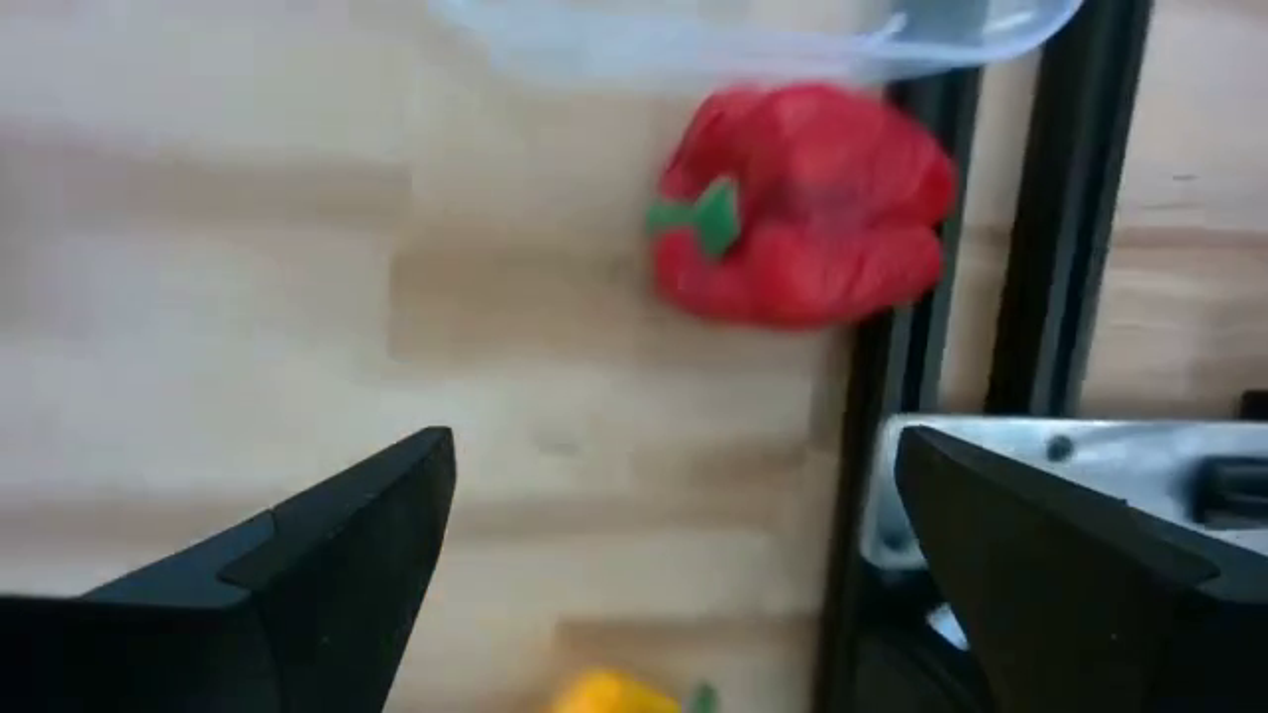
The physical width of the red pepper near 803,254 comes out to 8.1 cm.
In this image, the depth of the red pepper near 803,254 is roughly 16.7 cm.
